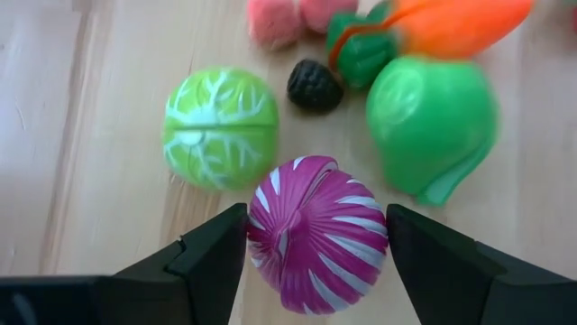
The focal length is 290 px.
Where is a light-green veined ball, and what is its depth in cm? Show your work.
Position in the image: (221, 129)
Endpoints: (218, 189), (222, 68)
Apparent span = √((222 - 218)² + (189 - 68)²) = 121 px
Physical span ≈ 4.8 cm
Distance from the camera = focal length × physical span / apparent span = 290 × 4.8 / 121 = 11.5 cm
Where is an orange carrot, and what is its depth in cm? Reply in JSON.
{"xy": [451, 25], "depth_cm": 12.3}
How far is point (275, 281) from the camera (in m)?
0.10
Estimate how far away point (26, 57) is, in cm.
15.3
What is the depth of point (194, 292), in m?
0.06
